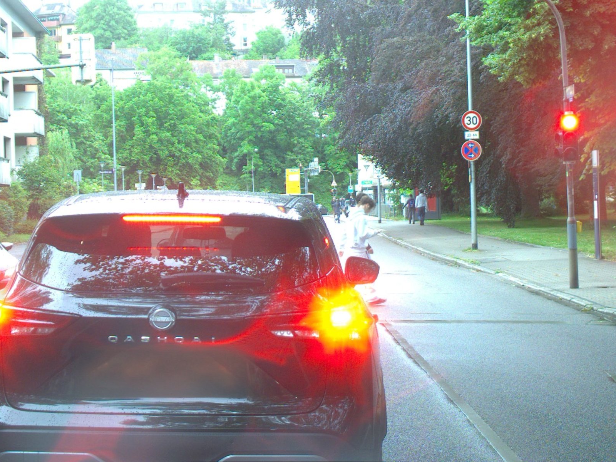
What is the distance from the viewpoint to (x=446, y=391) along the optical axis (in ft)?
36.8

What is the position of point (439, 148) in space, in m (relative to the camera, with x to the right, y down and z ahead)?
(5.73, -3.56, 57.35)

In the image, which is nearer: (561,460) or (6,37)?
(561,460)

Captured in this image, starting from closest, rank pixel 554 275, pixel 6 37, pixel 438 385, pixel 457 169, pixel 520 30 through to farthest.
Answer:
pixel 438 385 < pixel 554 275 < pixel 520 30 < pixel 6 37 < pixel 457 169

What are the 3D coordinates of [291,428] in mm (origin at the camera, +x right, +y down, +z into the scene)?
(-65, 768, 5159)

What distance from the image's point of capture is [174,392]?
516cm

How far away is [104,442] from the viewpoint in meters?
5.14

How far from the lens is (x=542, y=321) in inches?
722

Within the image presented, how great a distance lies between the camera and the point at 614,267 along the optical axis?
28.5 m

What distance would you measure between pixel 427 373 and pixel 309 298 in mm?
7330

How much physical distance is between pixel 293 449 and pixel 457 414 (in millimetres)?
5102

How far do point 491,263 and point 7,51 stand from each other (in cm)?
2911

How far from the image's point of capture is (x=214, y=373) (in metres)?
5.15

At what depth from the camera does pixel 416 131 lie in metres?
54.5

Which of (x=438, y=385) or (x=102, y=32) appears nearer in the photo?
(x=438, y=385)

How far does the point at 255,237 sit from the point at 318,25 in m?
60.3

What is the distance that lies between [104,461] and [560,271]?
24.0 m

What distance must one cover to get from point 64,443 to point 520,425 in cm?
496

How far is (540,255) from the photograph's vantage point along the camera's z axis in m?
34.3

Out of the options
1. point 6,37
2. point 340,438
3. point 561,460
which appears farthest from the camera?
point 6,37

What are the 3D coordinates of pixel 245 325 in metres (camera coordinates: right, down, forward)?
(-0.24, 0.36, 5.13)

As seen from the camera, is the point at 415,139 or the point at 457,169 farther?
the point at 457,169

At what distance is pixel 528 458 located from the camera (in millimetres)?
8209
